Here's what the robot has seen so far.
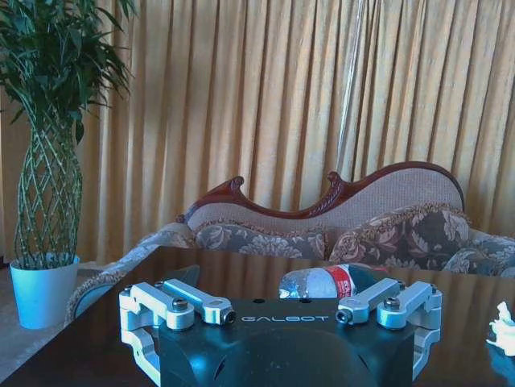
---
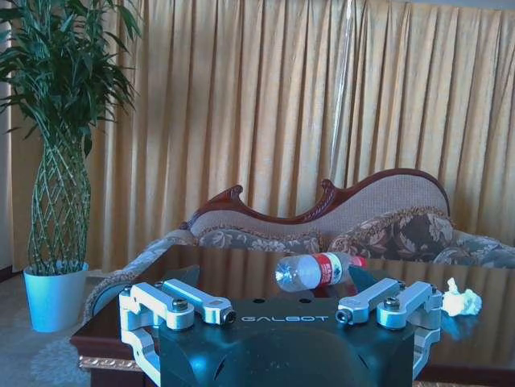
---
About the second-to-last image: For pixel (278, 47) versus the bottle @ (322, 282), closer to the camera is the bottle @ (322, 282).
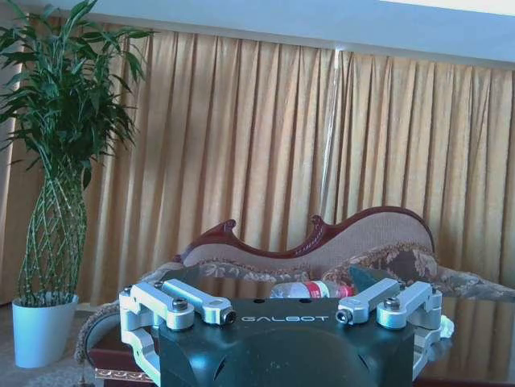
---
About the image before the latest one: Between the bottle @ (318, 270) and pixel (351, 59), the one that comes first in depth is the bottle @ (318, 270).
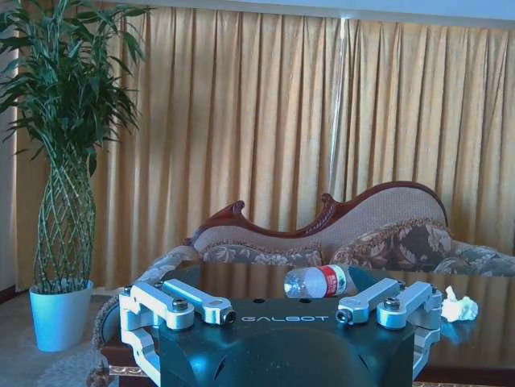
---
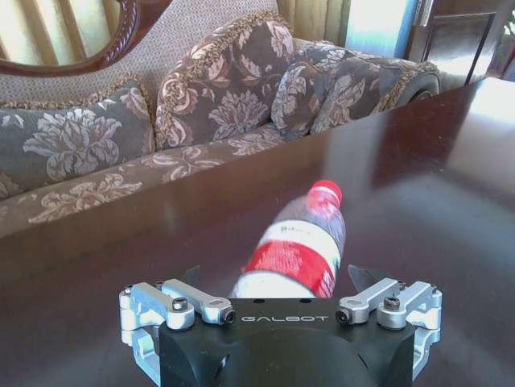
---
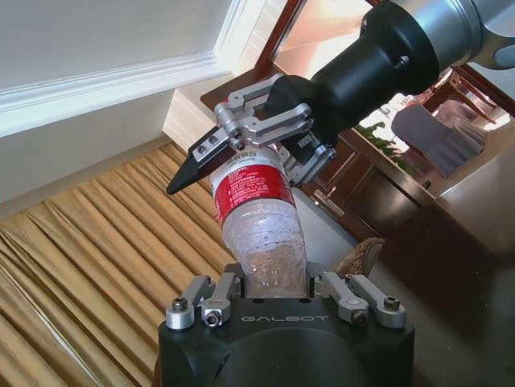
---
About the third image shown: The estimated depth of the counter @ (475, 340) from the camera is 0.59 m.
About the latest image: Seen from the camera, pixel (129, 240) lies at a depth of 2.34 m.
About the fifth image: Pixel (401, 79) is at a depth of 1.11 m.
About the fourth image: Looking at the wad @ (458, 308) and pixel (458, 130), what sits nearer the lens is the wad @ (458, 308).
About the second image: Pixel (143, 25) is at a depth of 2.35 m.
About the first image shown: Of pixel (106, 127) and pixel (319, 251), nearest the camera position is pixel (319, 251).
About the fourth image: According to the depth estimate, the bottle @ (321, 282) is 0.61 m from the camera.
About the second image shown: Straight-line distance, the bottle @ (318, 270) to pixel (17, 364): 1.72 m.
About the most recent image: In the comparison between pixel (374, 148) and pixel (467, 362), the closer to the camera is pixel (467, 362).
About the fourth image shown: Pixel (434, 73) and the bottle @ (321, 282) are 2.61 m apart.
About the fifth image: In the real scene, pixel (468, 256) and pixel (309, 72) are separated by 1.16 m, point to point.
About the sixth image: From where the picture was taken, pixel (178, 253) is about 2.44 m away.
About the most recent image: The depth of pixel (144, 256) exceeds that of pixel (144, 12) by 0.41 m.
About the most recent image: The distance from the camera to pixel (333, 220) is 2.07 m.
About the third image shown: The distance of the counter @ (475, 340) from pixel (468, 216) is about 2.50 m.
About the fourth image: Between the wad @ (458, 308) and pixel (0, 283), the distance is 2.98 m.
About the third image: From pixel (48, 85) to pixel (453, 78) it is 3.01 m.
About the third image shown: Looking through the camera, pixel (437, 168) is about 2.67 m away.
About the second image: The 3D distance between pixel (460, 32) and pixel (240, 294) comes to 2.87 m.
